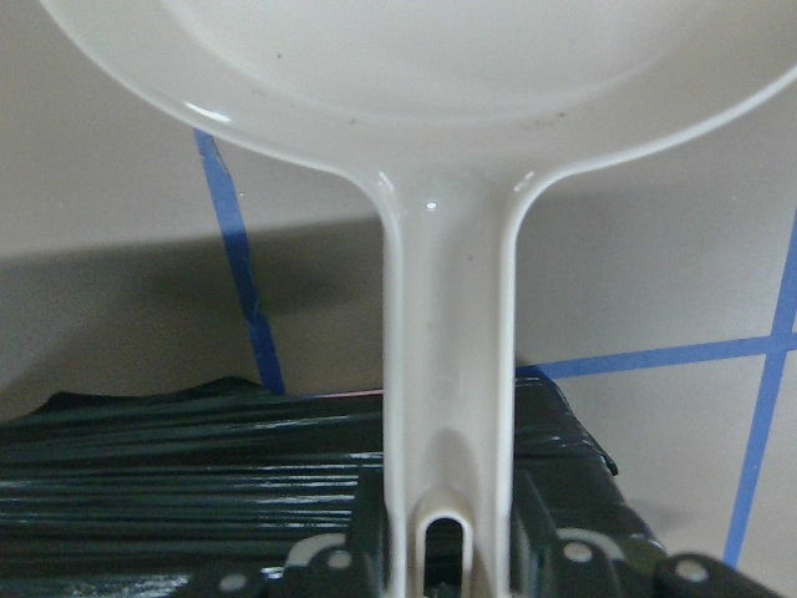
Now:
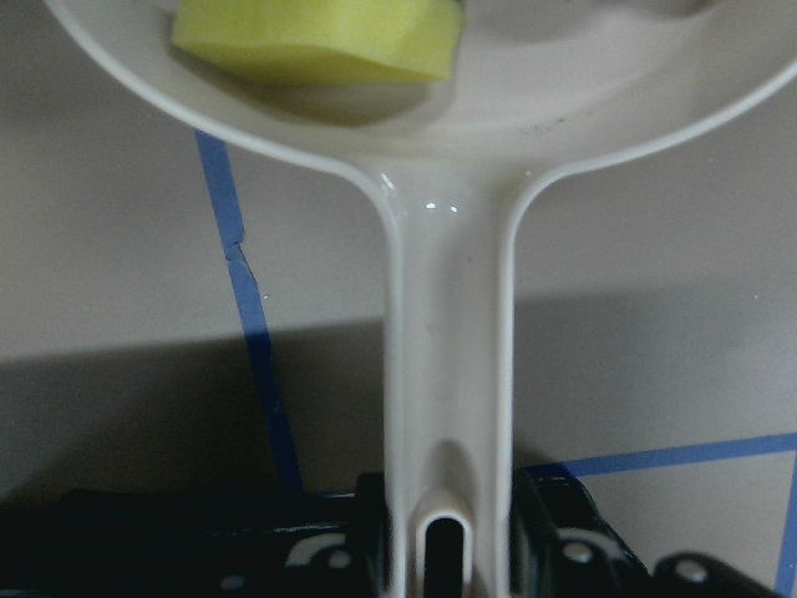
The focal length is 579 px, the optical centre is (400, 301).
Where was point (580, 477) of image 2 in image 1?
[556, 379]
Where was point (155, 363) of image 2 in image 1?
[132, 263]
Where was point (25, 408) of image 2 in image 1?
[3, 309]
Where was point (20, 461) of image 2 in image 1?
[2, 363]
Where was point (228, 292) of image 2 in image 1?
[203, 188]
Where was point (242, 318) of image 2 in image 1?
[218, 216]
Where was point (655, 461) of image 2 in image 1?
[630, 364]
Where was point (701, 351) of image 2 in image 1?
[679, 253]
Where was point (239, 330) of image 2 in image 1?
[216, 229]
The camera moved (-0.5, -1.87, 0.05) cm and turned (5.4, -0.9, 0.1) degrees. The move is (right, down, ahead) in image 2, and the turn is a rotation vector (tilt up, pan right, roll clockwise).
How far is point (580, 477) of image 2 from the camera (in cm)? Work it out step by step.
Same point in image 1: (556, 379)
Lens distortion: small
With the camera's turn undone = (556, 379) rotated by (-5.4, 0.9, -0.1) degrees = (569, 436)
Parallax in y = 436 - 477 = -41 px
Pixels from centre = 436 - 301 = 135 px
Depth = (focal length * move down - pixels from centre * move ahead) / parallax = (579 * (-1.87) - 135 * 0.05) / (-41) = (-1082.73 - 6.75) / (-41) = -1089.48 / (-41) = 26.6 cm
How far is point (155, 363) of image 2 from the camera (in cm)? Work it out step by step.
Same point in image 1: (132, 263)
Lens distortion: small
With the camera's turn undone = (132, 263) rotated by (-5.4, 0.9, -0.1) degrees = (143, 318)
Parallax in y = 318 - 363 = -45 px
Pixels from centre = 318 - 301 = 17 px
Depth = (focal length * move down - pixels from centre * move ahead) / parallax = (579 * (-1.87) - 17 * 0.05) / (-45) = (-1082.73 - 0.85) / (-45) = -1083.58 / (-45) = 24.1 cm
